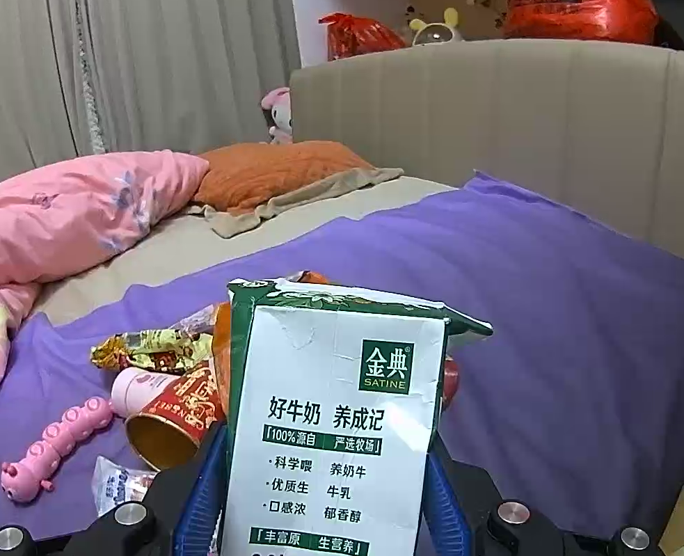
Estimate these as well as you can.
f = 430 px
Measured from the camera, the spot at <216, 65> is 1968 millimetres away.
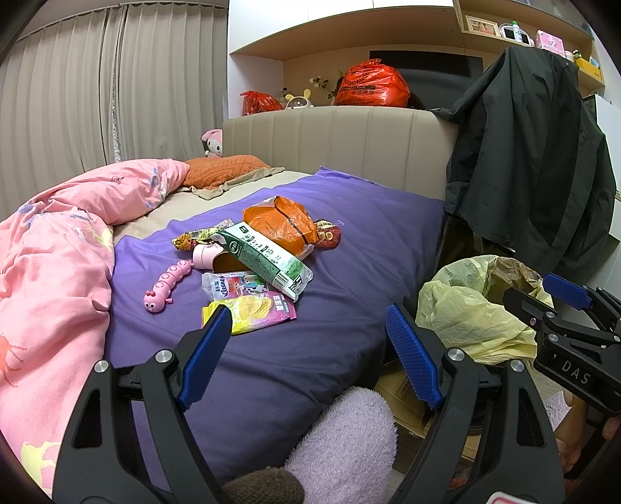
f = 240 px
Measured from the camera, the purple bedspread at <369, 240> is 501 millimetres away.
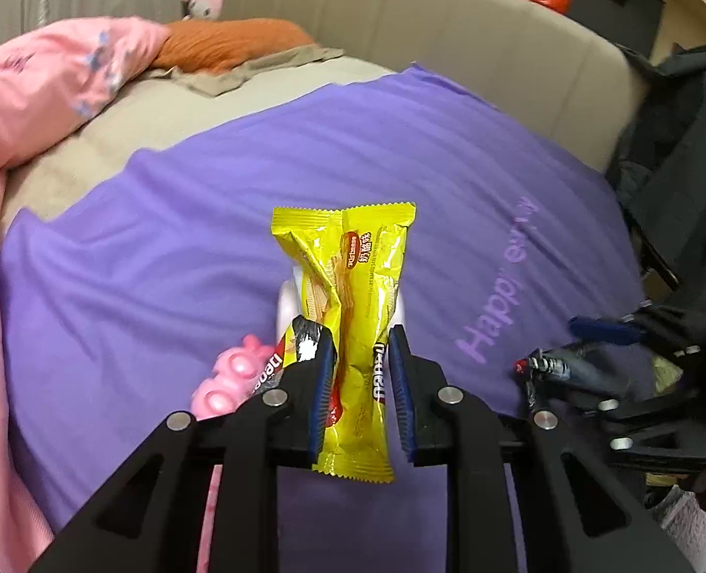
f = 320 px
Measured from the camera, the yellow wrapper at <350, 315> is 121 millimetres away.
